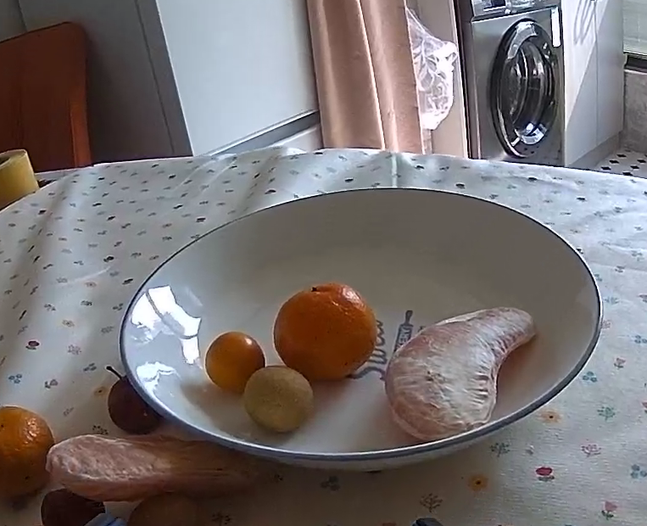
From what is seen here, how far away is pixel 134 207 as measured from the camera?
508mm

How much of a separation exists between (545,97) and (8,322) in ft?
6.280

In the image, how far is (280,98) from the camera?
121.1 centimetres

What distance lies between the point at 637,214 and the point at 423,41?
113.8cm

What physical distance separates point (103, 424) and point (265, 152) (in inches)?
14.04

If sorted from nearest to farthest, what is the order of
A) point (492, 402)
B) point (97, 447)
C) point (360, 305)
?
point (97, 447) < point (492, 402) < point (360, 305)

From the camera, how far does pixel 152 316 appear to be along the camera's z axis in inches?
11.23

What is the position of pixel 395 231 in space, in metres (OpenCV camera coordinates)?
(0.039, -0.018, 0.347)

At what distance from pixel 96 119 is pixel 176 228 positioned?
2.872ft

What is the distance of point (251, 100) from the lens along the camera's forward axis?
1162mm

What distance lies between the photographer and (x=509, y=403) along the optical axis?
0.222 m

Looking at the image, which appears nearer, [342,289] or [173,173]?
[342,289]

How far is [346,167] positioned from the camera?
0.515 m

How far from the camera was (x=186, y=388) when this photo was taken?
257mm

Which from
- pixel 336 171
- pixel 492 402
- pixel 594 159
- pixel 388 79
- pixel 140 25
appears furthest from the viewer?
pixel 594 159

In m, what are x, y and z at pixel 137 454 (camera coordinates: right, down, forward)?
(-0.061, 0.062, 0.196)

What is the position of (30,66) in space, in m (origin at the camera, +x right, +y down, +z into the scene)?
(-0.566, -0.414, 1.128)

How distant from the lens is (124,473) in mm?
185

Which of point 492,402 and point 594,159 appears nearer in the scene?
point 492,402

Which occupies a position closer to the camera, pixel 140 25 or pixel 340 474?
pixel 340 474

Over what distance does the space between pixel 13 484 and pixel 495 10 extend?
173.4 centimetres

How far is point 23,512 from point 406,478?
0.156m

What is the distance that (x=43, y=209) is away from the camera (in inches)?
20.95
